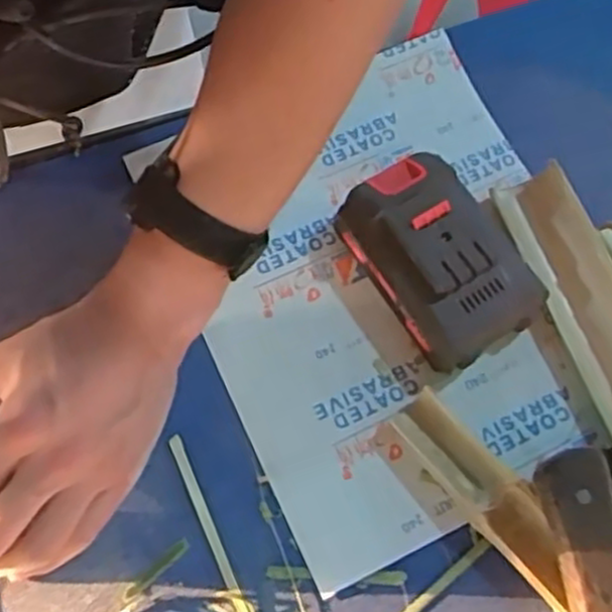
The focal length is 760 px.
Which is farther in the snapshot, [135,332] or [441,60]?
[441,60]

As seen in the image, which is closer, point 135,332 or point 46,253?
point 135,332

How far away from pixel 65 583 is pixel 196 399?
11.2cm

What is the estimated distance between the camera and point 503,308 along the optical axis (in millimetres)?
424

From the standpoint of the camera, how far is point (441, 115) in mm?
494

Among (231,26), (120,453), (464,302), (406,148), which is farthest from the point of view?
(406,148)

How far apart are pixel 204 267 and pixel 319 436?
119 millimetres

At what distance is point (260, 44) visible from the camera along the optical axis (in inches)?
12.62

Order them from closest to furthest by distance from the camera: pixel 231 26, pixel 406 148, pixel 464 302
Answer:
pixel 231 26 < pixel 464 302 < pixel 406 148

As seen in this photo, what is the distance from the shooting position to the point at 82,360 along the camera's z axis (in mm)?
371

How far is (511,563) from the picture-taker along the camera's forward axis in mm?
402

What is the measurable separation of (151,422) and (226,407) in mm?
44

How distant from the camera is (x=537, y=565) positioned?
40.8 centimetres

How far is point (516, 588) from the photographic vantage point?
0.406m

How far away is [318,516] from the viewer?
410 millimetres

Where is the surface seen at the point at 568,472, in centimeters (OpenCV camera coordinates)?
(12.9, 8.1, 38.8)

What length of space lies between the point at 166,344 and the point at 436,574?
0.182m

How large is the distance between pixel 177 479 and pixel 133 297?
0.103 meters

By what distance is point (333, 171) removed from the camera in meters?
0.481

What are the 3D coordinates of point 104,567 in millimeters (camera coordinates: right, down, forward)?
(-103, 132, 396)

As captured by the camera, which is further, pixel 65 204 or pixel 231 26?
pixel 65 204

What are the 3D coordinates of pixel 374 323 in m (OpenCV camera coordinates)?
(0.040, 0.009, 0.450)

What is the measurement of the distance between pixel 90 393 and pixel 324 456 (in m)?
0.132
